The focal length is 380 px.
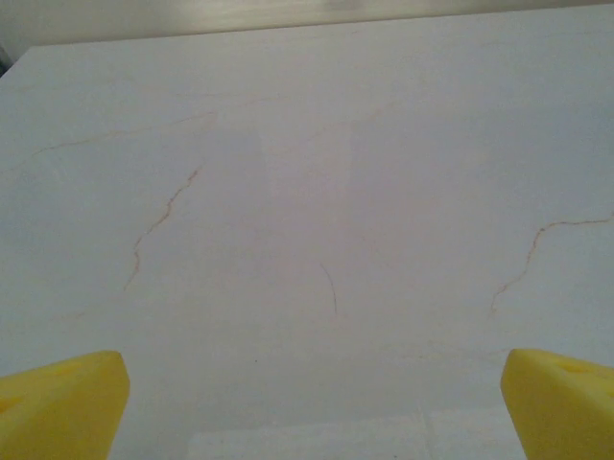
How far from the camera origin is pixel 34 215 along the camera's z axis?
0.23m

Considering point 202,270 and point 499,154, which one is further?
point 499,154

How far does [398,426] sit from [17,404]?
0.414 ft

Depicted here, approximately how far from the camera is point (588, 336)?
164mm

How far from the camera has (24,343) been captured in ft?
0.58

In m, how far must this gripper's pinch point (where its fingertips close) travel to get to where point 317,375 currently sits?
0.07

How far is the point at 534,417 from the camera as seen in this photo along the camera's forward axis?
81mm

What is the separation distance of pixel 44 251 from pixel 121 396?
160 mm

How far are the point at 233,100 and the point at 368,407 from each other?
0.25 meters

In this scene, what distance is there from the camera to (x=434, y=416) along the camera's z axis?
0.15 meters

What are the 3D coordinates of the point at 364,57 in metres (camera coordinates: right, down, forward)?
(0.051, -0.157, 0.342)

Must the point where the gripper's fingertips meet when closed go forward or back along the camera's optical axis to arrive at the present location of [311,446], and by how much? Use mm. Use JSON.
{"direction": "forward", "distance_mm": 50}

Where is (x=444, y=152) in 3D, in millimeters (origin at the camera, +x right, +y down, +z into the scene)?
(91, -51, 250)

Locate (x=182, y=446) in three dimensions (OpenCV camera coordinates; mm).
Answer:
(-48, 84, 145)

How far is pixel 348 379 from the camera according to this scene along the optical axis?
0.16 metres

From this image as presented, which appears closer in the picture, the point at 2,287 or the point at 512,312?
the point at 512,312

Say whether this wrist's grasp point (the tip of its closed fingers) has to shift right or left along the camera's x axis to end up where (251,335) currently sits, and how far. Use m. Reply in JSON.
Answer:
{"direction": "left", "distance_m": 0.027}

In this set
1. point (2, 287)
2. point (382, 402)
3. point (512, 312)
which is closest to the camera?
point (382, 402)

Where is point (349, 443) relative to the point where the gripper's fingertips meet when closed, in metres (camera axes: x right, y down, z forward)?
(0.014, 0.047, 0.049)

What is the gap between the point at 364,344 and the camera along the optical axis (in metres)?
0.17

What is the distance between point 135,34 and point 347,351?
15.77 inches

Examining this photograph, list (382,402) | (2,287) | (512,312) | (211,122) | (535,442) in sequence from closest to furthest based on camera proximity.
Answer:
(535,442) → (382,402) → (512,312) → (2,287) → (211,122)

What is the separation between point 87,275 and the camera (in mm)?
200

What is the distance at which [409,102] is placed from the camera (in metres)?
0.29

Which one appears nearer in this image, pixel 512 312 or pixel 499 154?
pixel 512 312

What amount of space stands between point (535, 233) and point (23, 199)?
1.017 ft

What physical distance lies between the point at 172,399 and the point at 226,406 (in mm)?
24
